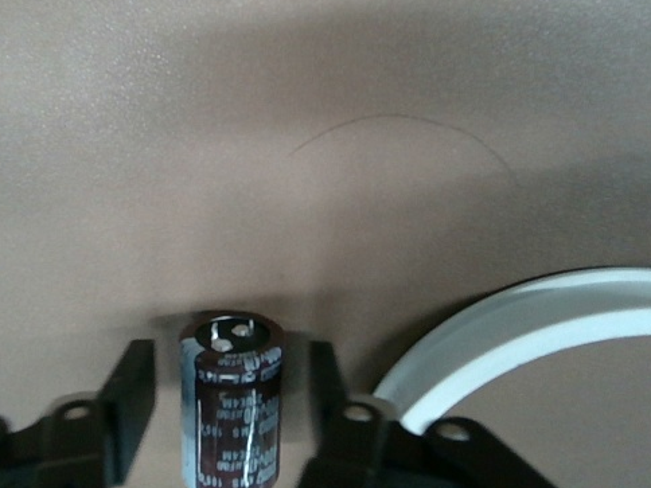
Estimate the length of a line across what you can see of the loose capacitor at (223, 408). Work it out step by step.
Physical span: about 2.7 cm
Opposite edges: (182, 408), (280, 408)
Span in the image = 280 - 182 = 98 px
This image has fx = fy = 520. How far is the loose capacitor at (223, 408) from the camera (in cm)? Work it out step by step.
Distance from the camera = focal length * physical span / span in the image = 520 * 2.7 / 98 = 14.3 cm
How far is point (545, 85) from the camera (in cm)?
14.1
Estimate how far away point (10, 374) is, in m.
0.172
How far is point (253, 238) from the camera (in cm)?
15.6
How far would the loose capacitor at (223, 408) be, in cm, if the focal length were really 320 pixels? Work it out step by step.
Distance from the camera = focal length * physical span / span in the image = 320 * 2.7 / 98 = 8.8 cm
